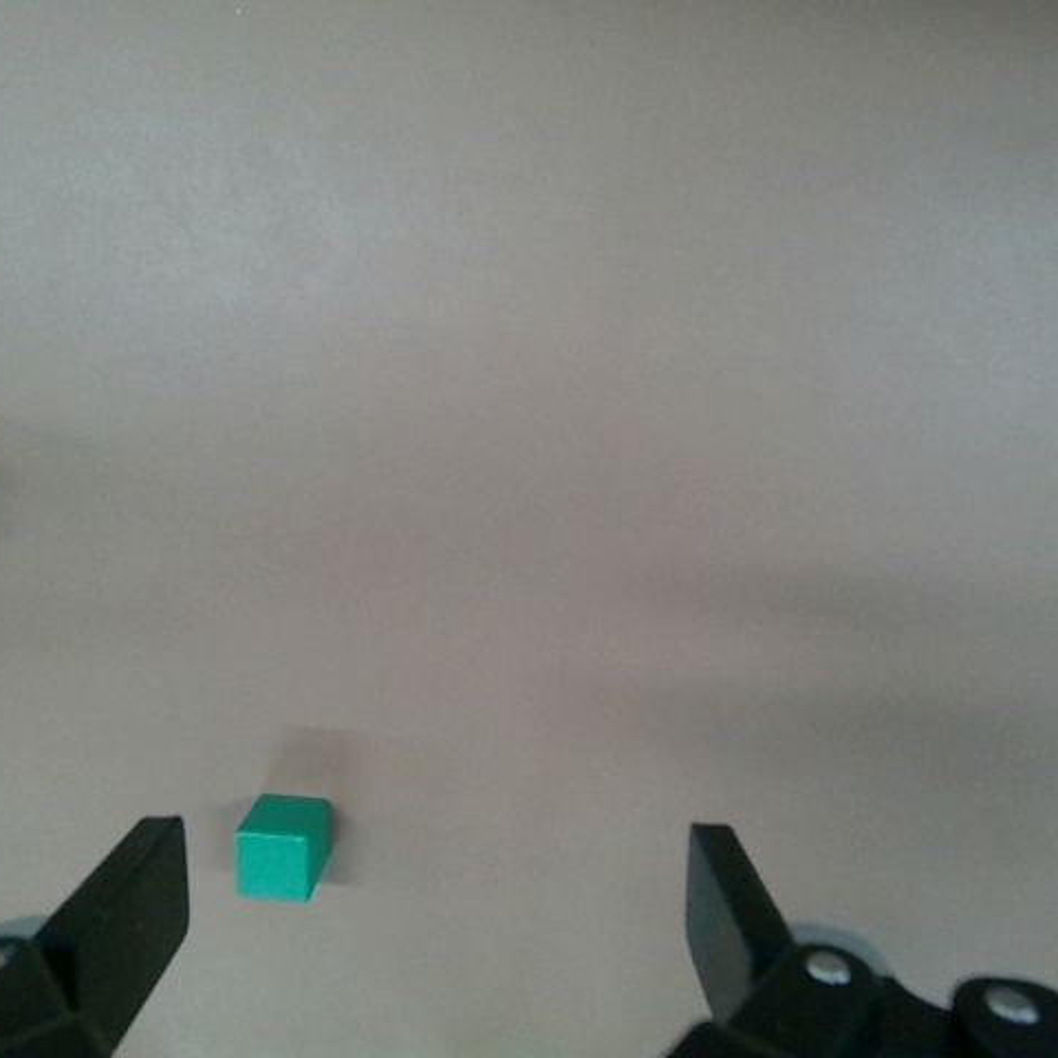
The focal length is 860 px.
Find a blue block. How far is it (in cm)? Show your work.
Position in the image: (285, 832)
Edges: (279, 897), (286, 796)
Size in pixels = sqrt((286 - 279)^2 + (897 - 796)^2) = 101 px
Real size ≈ 6.6 cm
Depth = focal length * real size / size in pixels = 860 * 6.6 / 101 = 56.2 cm
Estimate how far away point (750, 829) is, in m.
0.591
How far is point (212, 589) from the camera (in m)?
0.575
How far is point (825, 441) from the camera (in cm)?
53.4
